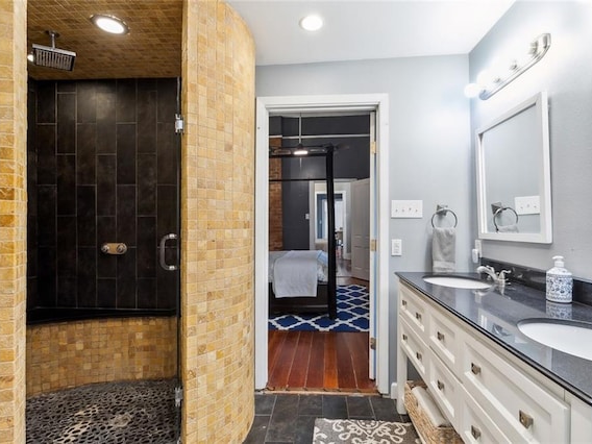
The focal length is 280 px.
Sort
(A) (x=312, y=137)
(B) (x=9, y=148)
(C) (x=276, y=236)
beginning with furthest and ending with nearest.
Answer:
(C) (x=276, y=236) → (A) (x=312, y=137) → (B) (x=9, y=148)

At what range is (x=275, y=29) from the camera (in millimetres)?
1751

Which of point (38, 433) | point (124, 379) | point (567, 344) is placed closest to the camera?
point (567, 344)

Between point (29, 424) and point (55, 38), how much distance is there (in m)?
2.32

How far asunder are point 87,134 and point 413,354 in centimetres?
283

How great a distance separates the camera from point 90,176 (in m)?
2.32

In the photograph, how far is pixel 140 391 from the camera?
2.06 metres

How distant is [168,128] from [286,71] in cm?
105

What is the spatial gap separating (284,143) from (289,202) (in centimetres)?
118

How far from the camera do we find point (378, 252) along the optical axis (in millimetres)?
2028

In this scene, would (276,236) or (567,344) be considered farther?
(276,236)

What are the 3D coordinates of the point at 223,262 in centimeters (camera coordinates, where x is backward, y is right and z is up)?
(-149, -37, -21)

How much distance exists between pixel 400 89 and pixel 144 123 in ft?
6.57

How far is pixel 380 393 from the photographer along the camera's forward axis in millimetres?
1970

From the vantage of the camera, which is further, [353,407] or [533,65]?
[353,407]

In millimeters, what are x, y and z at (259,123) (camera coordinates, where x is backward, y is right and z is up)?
(-2076, -266, 722)

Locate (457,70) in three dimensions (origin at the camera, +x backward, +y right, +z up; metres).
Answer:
(-1.96, 1.15, 1.08)

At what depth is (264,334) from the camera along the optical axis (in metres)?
2.09

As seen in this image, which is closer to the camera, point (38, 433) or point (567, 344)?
point (567, 344)

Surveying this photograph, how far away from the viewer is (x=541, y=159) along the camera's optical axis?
4.33ft

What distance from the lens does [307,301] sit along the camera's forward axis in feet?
11.8

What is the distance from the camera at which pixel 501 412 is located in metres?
0.81

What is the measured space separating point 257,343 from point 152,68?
218cm
